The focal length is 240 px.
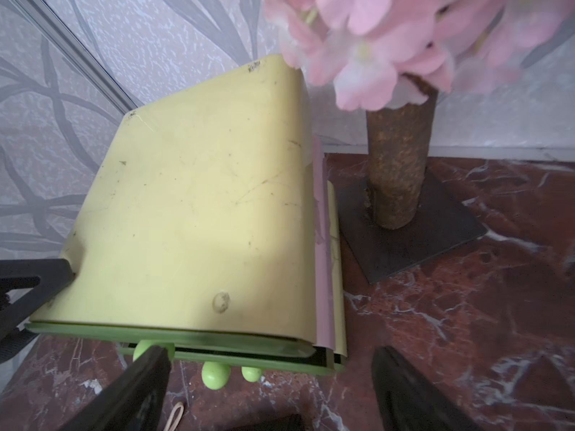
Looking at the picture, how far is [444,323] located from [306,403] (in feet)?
0.56

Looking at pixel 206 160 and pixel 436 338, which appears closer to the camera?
pixel 206 160

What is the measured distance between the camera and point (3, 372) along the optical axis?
1.498 feet

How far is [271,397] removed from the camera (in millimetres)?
283

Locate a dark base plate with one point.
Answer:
(417, 239)

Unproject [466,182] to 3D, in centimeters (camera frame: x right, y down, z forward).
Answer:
(23.3, -4.0, 33.8)

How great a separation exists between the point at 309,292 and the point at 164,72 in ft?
1.76

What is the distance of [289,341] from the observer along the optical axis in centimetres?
10.2

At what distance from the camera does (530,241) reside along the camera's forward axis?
28.5cm

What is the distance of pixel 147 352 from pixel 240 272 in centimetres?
4.6

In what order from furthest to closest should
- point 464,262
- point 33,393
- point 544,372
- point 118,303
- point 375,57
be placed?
1. point 33,393
2. point 464,262
3. point 544,372
4. point 118,303
5. point 375,57

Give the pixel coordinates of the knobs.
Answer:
(252,374)

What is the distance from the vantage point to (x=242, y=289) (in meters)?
0.11

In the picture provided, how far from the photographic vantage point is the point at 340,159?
1.398 feet

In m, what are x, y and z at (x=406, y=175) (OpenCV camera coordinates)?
(0.115, -0.036, 0.246)

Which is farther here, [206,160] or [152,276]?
[206,160]

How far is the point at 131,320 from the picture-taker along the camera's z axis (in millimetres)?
121

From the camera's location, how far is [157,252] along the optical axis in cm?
13.8

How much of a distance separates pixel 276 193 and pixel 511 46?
119 millimetres
